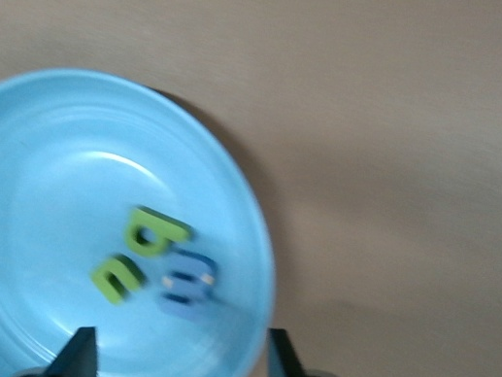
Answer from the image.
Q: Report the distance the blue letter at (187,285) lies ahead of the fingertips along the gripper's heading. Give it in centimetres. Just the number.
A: 3.7
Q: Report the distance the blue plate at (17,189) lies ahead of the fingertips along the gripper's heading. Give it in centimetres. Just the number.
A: 5.4
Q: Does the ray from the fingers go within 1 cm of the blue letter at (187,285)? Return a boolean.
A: False
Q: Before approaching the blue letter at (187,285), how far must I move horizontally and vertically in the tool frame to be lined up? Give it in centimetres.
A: 0.1 to the right, 2.1 up
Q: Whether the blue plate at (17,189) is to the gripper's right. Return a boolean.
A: False
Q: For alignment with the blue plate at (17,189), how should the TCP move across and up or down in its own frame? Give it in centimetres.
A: 9.6 to the left, 7.1 up
